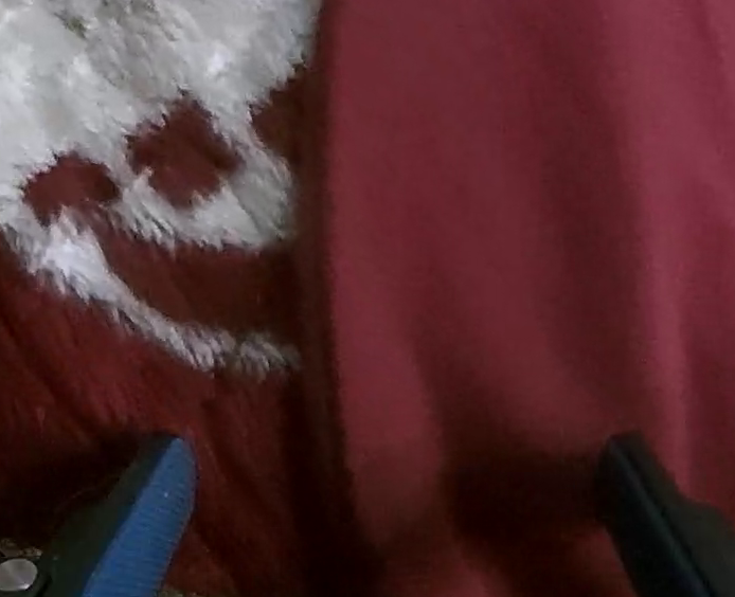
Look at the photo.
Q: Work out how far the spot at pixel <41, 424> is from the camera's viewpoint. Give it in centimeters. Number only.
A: 11.9
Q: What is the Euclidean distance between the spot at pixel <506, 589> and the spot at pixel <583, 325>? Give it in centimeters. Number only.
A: 5.6
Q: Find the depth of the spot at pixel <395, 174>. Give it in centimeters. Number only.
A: 13.2
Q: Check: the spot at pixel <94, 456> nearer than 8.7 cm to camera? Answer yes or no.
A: No.
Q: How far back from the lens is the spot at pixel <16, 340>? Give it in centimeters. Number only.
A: 11.8
